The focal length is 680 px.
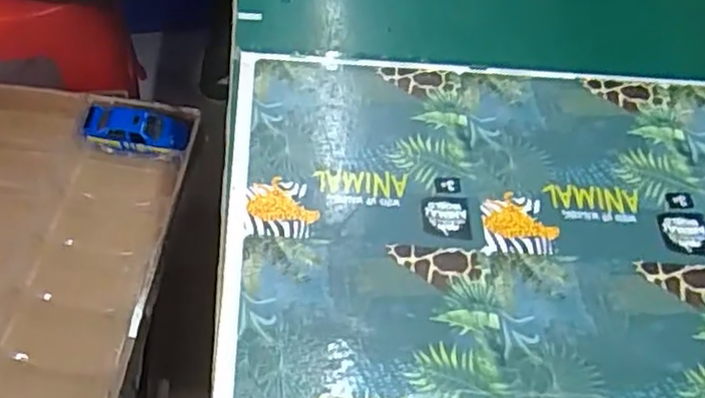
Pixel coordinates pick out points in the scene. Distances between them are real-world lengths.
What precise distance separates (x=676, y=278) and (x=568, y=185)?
0.08 m

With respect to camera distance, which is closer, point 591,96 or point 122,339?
point 591,96

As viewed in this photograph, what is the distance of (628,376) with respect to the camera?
40.3 centimetres

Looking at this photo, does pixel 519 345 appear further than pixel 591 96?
No

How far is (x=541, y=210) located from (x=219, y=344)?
21.7cm

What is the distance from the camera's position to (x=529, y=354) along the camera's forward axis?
15.73 inches

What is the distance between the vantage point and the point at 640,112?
1.658 feet

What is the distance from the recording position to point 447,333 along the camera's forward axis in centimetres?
39.6

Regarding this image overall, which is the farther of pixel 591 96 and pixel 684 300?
pixel 591 96

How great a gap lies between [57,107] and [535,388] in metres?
0.69

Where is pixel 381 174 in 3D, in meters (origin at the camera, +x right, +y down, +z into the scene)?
(0.016, -0.016, 0.443)

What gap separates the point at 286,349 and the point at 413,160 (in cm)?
15.1

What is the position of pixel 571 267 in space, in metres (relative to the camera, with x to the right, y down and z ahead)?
(0.125, 0.039, 0.432)

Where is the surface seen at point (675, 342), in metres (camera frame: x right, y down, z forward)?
(0.174, 0.077, 0.419)

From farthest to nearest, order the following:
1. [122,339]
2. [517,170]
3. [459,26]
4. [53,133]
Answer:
[53,133] > [122,339] > [459,26] > [517,170]

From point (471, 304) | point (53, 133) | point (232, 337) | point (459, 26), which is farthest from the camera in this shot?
point (53, 133)

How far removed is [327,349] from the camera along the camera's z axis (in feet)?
1.25

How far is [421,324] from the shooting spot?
0.40 metres

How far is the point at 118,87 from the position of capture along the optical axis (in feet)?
3.01

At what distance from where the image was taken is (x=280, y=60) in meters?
0.48

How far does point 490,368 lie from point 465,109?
0.18 m

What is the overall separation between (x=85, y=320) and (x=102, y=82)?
1.217 ft

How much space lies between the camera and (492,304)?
411 millimetres
